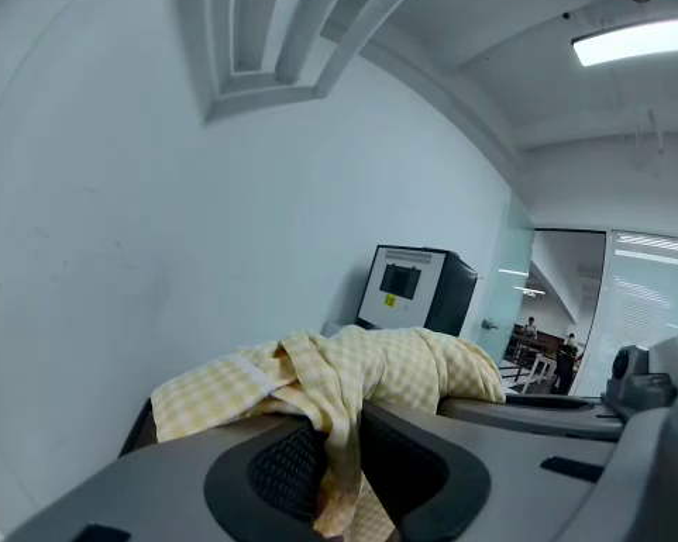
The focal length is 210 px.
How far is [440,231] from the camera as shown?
1.483 m

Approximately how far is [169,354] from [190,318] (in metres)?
0.232

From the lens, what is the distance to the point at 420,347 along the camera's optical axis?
0.113 metres

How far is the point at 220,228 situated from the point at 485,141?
239.8 centimetres

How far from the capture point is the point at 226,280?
98.3 cm

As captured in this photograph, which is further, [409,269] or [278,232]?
[278,232]

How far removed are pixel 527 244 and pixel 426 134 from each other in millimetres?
1861

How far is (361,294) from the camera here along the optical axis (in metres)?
1.273

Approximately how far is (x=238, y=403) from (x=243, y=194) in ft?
3.615

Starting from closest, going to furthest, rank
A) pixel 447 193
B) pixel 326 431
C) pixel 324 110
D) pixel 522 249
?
pixel 326 431, pixel 324 110, pixel 447 193, pixel 522 249

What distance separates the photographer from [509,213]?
1.879 meters

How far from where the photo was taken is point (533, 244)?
6.989 feet

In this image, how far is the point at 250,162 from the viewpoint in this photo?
3.233ft

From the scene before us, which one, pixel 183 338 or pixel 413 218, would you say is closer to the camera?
pixel 183 338

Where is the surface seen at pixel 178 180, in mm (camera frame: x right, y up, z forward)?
(-761, 450, 853)

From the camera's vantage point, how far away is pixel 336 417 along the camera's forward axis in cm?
7.7

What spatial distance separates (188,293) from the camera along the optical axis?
2.985 feet

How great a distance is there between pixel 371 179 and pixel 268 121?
660 mm

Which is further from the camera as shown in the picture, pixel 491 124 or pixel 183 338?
pixel 491 124

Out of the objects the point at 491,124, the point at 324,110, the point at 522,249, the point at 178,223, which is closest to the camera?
the point at 178,223

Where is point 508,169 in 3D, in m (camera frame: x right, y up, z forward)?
(1.842, 1.172, 1.895)

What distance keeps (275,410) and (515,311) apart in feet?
9.544

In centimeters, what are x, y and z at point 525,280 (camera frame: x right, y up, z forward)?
(224.4, -6.2, 208.0)
